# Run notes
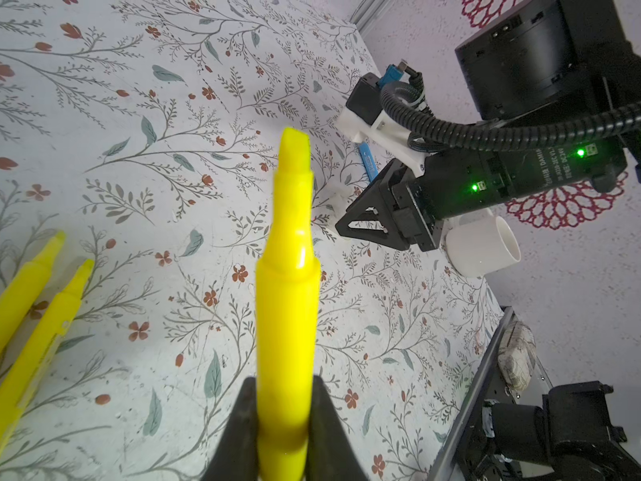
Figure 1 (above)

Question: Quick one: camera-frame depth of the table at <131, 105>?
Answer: I'd estimate 21.8 cm.

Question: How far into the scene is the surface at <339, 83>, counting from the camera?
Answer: Roughly 47.5 cm from the viewpoint.

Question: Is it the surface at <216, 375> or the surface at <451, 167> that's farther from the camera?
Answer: The surface at <451, 167>, it's more distant.

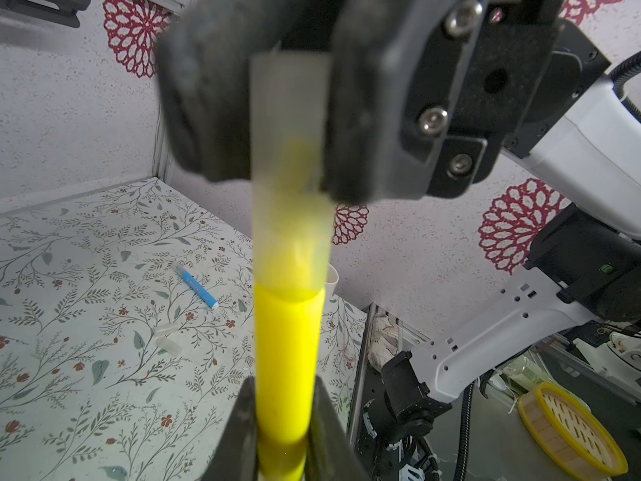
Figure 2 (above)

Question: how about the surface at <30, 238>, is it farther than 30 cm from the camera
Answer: yep

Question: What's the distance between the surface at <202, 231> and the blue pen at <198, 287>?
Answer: Somewhere around 19.4 cm.

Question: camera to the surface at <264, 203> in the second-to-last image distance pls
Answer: About 28.1 cm.

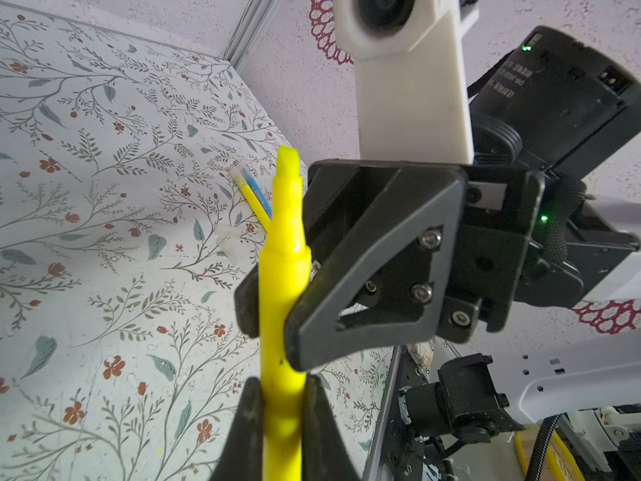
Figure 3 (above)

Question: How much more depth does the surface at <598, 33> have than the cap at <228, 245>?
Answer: Just about 14.3 cm.

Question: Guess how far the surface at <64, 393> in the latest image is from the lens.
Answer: I'd say 17.2 cm.

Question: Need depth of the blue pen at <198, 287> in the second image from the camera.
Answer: Around 50.0 cm.

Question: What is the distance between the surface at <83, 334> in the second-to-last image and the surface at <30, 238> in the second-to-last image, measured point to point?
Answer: Close to 22.2 cm.

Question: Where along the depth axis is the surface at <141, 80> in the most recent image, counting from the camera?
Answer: Maybe 37.9 cm.

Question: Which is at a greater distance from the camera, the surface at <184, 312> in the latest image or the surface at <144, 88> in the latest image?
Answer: I'd go with the surface at <144, 88> in the latest image.

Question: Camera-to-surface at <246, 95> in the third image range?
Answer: About 58.3 cm.

